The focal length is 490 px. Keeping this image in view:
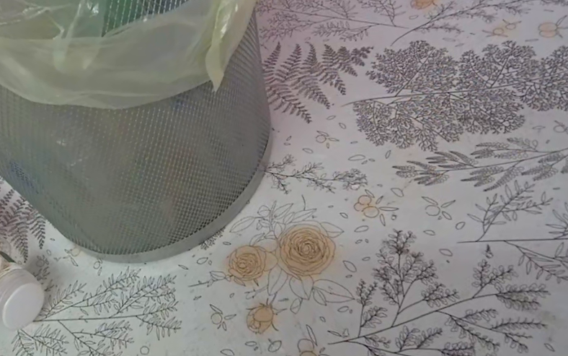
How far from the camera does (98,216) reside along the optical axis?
305mm

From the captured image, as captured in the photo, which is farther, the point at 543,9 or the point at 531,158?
the point at 543,9

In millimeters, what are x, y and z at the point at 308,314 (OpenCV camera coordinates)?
(11, 83, 335)

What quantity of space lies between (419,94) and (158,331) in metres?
0.263

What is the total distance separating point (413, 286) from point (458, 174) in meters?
0.086

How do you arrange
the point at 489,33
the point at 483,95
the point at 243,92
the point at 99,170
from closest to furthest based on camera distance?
the point at 99,170 < the point at 243,92 < the point at 483,95 < the point at 489,33

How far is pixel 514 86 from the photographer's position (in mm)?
419

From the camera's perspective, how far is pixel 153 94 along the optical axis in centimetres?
23.0

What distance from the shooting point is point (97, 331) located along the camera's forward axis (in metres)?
0.340

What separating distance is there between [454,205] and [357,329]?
4.08 inches

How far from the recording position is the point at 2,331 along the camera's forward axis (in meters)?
0.347

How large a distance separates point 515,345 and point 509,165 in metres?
0.116

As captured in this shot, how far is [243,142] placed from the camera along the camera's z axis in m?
0.344

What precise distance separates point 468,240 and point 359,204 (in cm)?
6.7

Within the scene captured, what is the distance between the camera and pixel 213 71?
0.825ft

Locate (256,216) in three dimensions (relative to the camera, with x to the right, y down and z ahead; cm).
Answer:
(-2.4, 2.8, 38.1)

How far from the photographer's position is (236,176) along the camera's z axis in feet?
1.170

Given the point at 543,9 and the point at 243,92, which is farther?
the point at 543,9

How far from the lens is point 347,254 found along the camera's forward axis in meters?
0.357

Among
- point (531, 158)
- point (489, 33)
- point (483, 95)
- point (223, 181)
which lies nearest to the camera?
point (223, 181)

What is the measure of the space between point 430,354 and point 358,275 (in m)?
0.058

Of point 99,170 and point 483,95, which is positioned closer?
point 99,170

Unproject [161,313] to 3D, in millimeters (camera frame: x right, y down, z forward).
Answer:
(-90, 92, 344)
